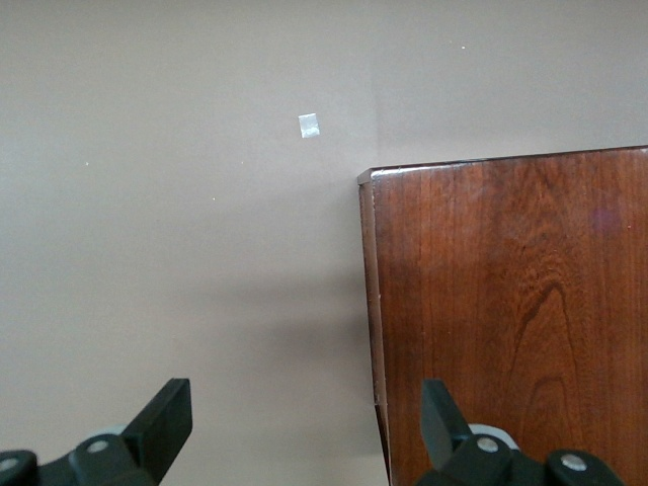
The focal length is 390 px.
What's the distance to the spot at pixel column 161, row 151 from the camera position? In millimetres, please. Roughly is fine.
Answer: 540
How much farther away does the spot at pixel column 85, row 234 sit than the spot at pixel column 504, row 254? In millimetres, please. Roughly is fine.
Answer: 211
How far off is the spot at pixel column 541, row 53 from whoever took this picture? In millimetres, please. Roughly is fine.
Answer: 519
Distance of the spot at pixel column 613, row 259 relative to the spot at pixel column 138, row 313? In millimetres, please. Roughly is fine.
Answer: 584
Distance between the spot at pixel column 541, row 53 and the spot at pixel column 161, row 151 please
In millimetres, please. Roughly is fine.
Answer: 530
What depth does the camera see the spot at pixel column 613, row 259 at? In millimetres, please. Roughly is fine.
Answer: 346
